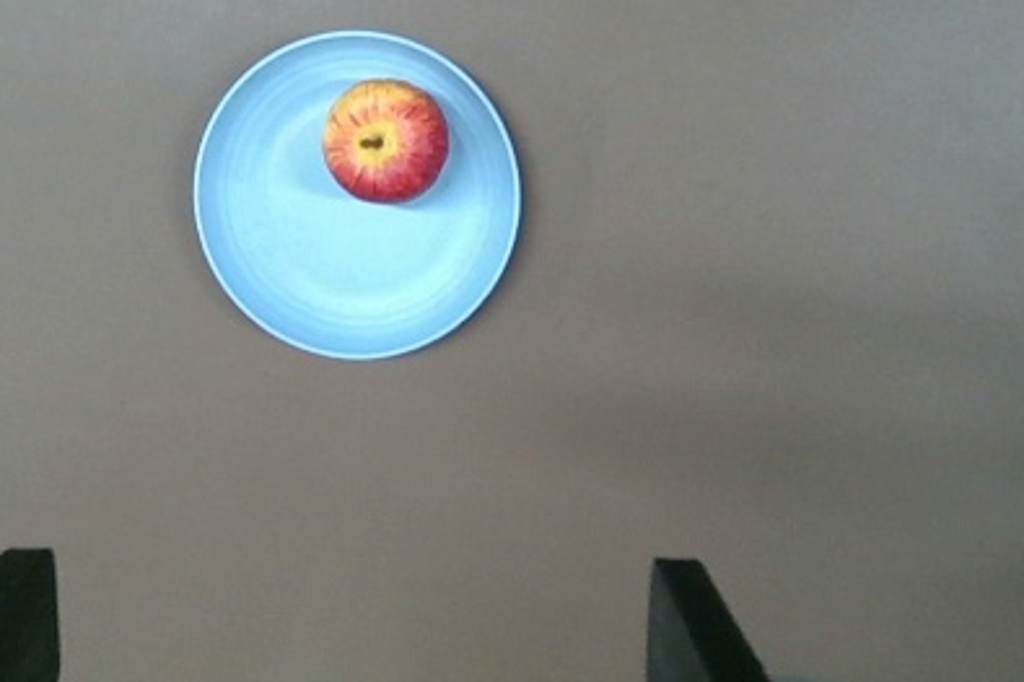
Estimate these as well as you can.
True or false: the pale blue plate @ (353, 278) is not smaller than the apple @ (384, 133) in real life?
True
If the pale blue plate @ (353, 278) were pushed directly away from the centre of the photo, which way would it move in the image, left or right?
Left
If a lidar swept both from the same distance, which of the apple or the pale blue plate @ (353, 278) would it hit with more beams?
The pale blue plate
